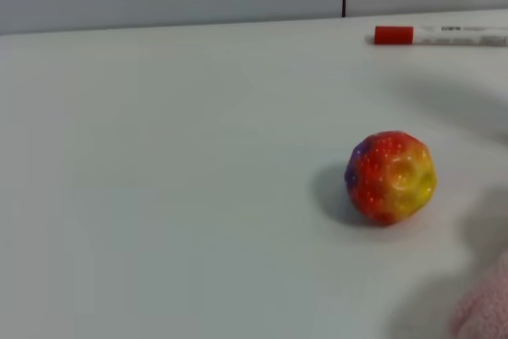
Question: To bring the red-yellow dimpled ball to the middle of the view, should the viewport pan left or right?
1) left
2) right
Answer: 2

Question: Suppose the red-yellow dimpled ball gets flicked horizontally so it crosses the whole picture before leaving. Does it go right or left?
1) left
2) right
Answer: 1

